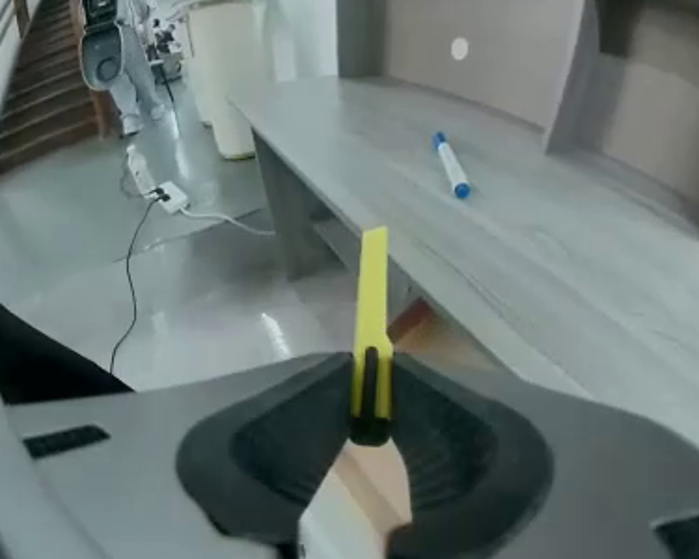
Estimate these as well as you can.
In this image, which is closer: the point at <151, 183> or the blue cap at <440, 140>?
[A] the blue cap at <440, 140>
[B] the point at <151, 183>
A
